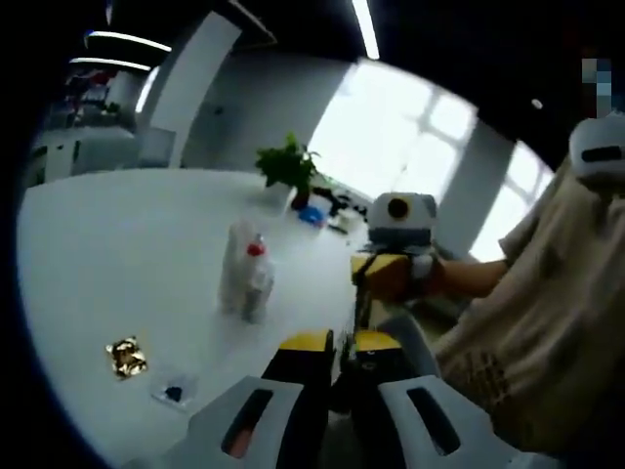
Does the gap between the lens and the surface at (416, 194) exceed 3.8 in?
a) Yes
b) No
a
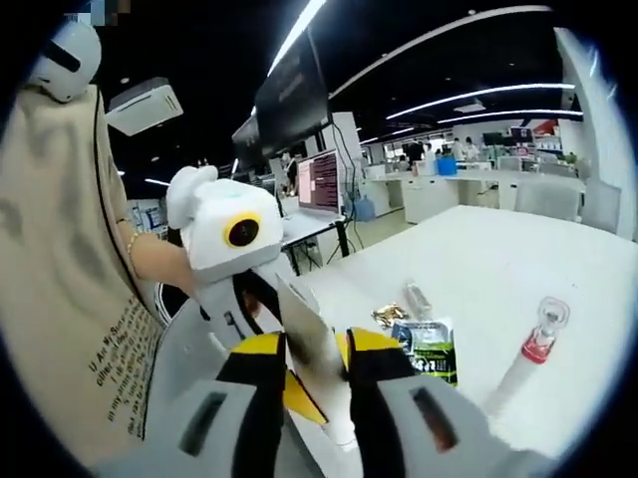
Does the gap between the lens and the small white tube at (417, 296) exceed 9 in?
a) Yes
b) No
a
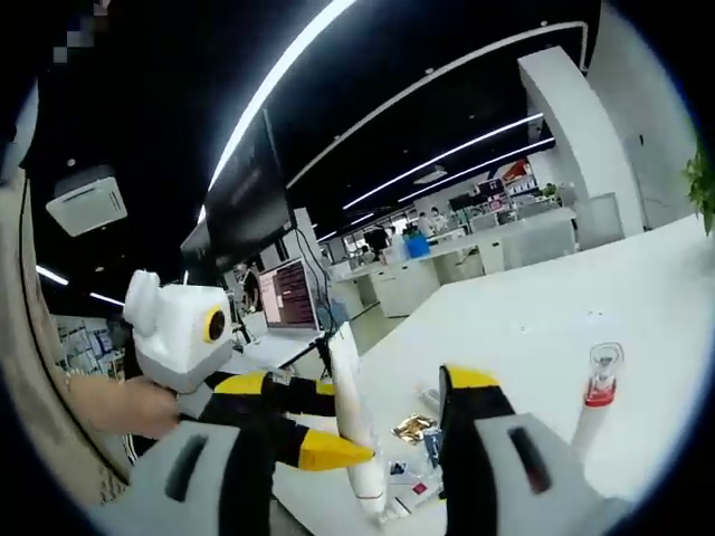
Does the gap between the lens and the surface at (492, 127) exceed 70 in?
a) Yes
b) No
a
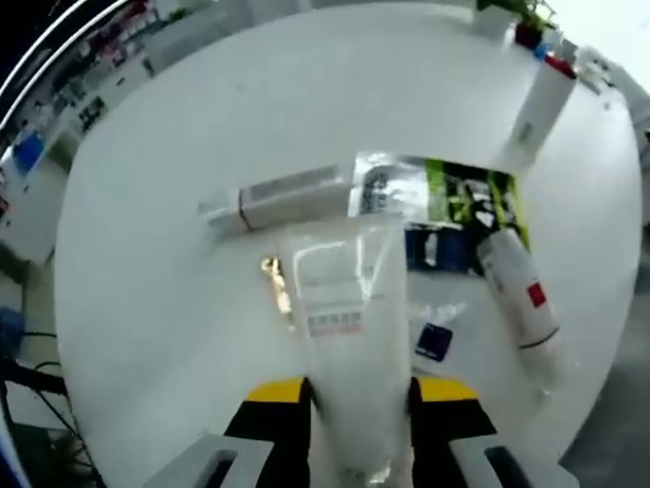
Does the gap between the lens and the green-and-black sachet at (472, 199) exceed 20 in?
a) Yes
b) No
b
